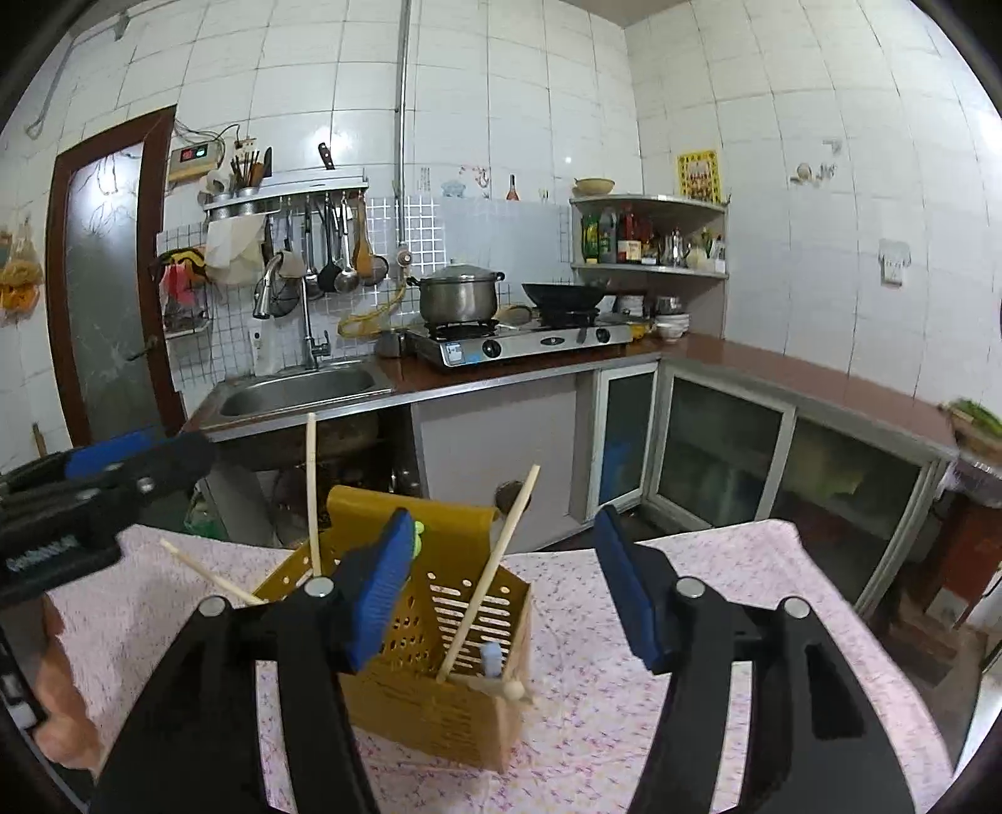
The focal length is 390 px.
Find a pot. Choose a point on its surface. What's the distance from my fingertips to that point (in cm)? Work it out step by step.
Where the fingertips would meet: at (505, 518), depth ≈ 12.9 cm
Pot: at (461, 292), depth ≈ 108.4 cm
Forward = object depth - fingertip depth = 108.4 - 12.9 = 95.5 cm
Right of the fingertips ≈ -11.9 cm
Down from the fingertips ≈ -38.2 cm
Total distance = √(forward² + right² + down²) = √(95.5² + (-11.9)² + (-38.2)²) = 103.5 cm
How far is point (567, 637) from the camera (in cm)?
27.8
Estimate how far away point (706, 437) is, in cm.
122.6
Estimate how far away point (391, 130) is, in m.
1.14
